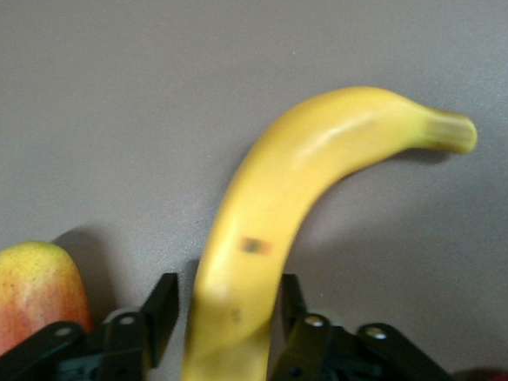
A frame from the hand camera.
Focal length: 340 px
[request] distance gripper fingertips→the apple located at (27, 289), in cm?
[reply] Approx. 8.9 centimeters
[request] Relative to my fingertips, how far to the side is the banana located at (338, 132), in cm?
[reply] Right: 4.7 centimeters
